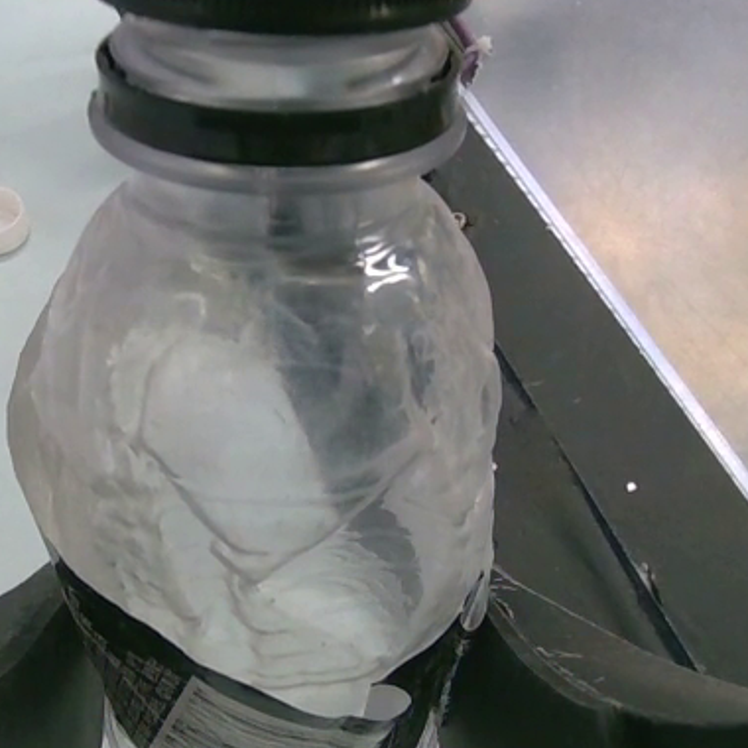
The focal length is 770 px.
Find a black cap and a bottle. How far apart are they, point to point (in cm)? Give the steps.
Black cap: at (298, 4), depth: about 5.5 cm
Bottle: at (258, 388), depth: about 7.0 cm
Gap in the image plane: about 2.6 cm
Depth gap = 7.0 - 5.5 = 1.5 cm
Straight-line distance = sqrt(gap in the image plane^2 + depth gap^2) = sqrt(2.6^2 + 1.5^2) = 3.0 cm
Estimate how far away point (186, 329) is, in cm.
7.0
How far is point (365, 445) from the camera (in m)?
0.073
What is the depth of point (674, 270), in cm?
36.1
